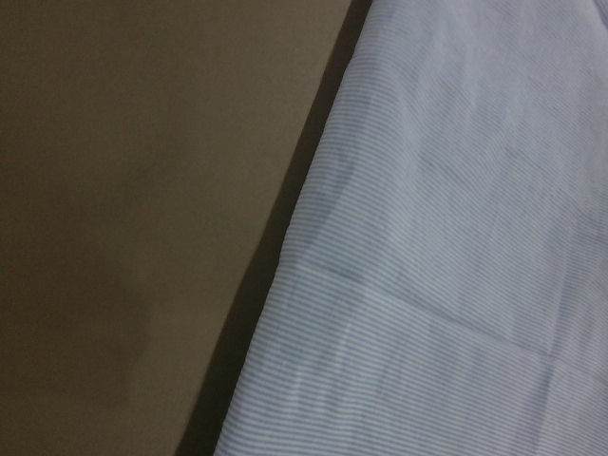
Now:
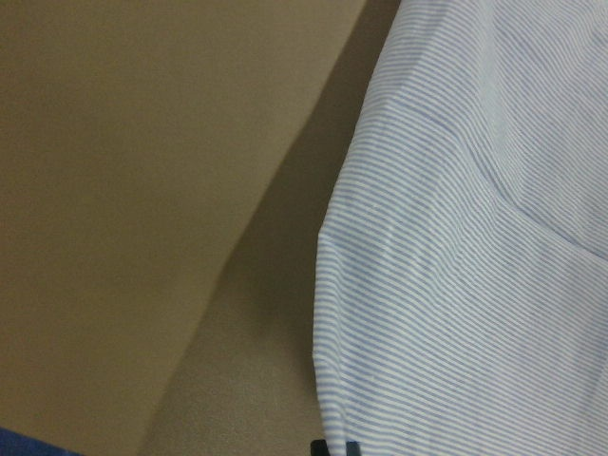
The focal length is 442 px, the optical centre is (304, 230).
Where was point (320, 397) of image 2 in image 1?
out of view
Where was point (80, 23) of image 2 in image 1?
out of view
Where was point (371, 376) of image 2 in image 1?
out of view
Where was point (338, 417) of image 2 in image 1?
out of view
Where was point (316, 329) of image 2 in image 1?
out of view
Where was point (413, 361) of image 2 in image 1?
out of view
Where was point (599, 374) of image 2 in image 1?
out of view
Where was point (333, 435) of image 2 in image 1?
out of view
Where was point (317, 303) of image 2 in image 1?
out of view
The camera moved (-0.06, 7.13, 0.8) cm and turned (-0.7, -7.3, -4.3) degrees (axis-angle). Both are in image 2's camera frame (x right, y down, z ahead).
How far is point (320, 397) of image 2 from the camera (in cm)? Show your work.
Match in image 1: out of view, so can't triangulate
Depth ≈ 15.5 cm
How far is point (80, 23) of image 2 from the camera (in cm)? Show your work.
Match in image 1: out of view, so can't triangulate
Depth ≈ 17.3 cm
